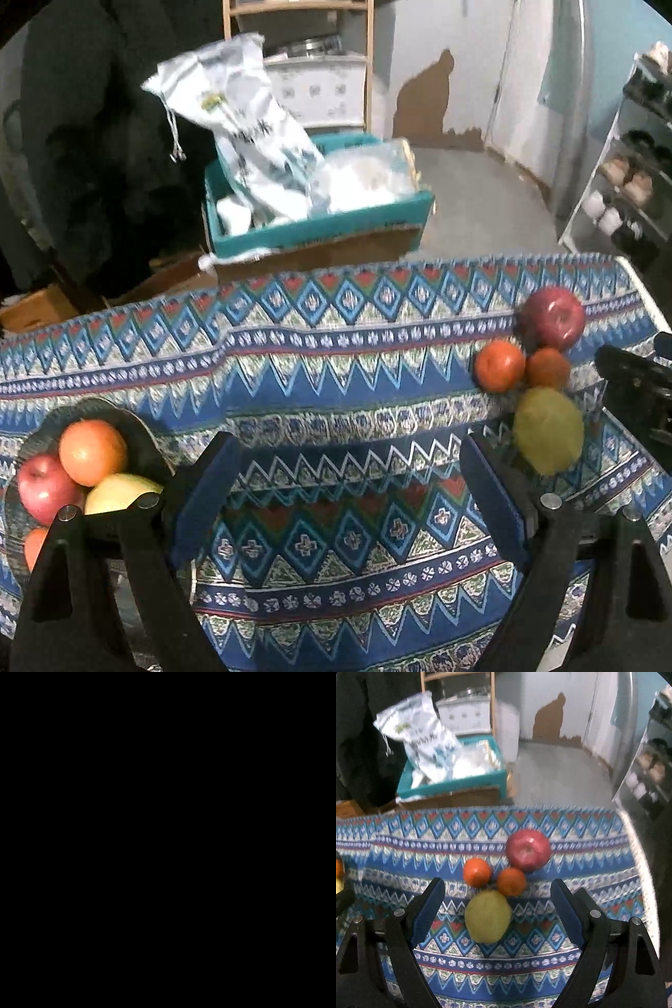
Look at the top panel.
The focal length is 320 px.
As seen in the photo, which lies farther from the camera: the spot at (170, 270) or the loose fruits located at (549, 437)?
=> the spot at (170, 270)
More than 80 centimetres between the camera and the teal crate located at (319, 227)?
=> no
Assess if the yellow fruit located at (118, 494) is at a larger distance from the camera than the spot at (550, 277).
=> no
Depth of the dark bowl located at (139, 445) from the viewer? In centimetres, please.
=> 20.1 centimetres
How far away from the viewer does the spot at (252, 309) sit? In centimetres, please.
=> 27.3 centimetres
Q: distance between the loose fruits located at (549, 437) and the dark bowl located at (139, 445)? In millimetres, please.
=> 315 millimetres
